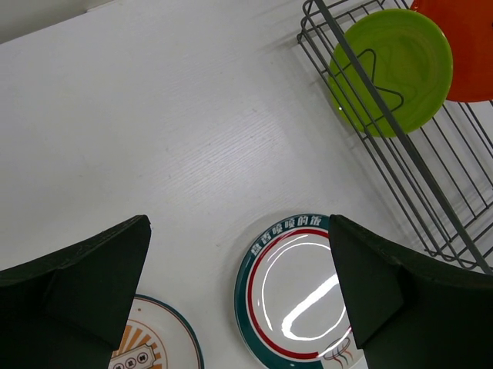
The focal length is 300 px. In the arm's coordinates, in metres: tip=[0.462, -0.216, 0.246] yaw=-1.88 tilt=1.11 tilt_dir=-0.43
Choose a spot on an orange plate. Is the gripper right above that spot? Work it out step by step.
Orange plate: pixel (464, 21)
Spot straight below the gripper: (201, 240)
Error right in the picture ~ 0.257 m
Error up in the picture ~ 0.222 m
Picture right, in the arm's axes = (cos(yaw), sin(yaw)) = (cos(-1.88), sin(-1.88)) = (-0.304, -0.953)
Picture up, in the arm's axes = (-sin(yaw), cos(yaw)) = (0.953, -0.304)
Move = error right * picture right + error up * picture up = 0.257 * (-0.304, -0.953) + 0.222 * (0.953, -0.304) = (0.133, -0.312) m
Goal = tip + move = (0.462, -0.216) + (0.133, -0.312) = (0.595, -0.528) m
Distance to move = sqrt(0.133**2 + (-0.312)**2) = 0.339 m
Lined up (within 0.02 m)? 0.339 >= 0.02, so no
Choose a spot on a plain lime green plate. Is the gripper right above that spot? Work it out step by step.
Plain lime green plate: pixel (401, 48)
Spot straight below the gripper: (201, 240)
Error right in the picture ~ 0.214 m
Error up in the picture ~ 0.214 m
Picture right, in the arm's axes = (cos(yaw), sin(yaw)) = (cos(-1.88), sin(-1.88)) = (-0.304, -0.953)
Picture up, in the arm's axes = (-sin(yaw), cos(yaw)) = (0.953, -0.304)
Move = error right * picture right + error up * picture up = 0.214 * (-0.304, -0.953) + 0.214 * (0.953, -0.304) = (0.139, -0.269) m
Goal = tip + move = (0.462, -0.216) + (0.139, -0.269) = (0.601, -0.485) m
Distance to move = sqrt(0.139**2 + (-0.269)**2) = 0.303 m
Lined up (within 0.02 m)? 0.303 >= 0.02, so no
